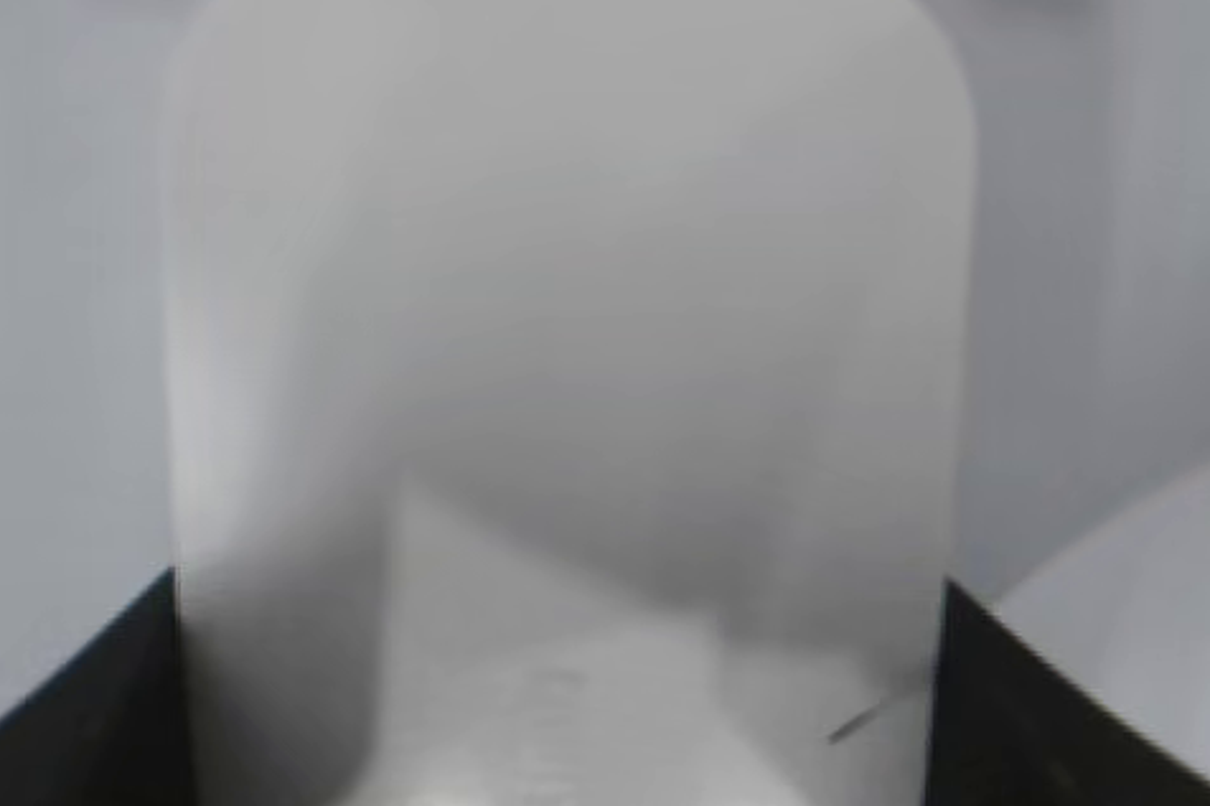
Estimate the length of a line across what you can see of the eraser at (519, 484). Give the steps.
Real span ≈ 6.0 cm
Opposite edges: (174, 484), (951, 484)
Span in pixels = 951 - 174 = 777 px
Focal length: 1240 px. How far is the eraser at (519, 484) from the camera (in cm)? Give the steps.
Distance from the camera = focal length · real span / span in pixels = 1240 · 6.0 / 777 = 9.6 cm
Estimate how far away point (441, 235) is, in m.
0.093
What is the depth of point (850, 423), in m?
0.095
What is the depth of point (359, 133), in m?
0.091
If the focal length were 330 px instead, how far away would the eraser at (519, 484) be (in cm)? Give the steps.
Distance from the camera = focal length · real span / span in pixels = 330 · 6.0 / 777 = 2.5 cm
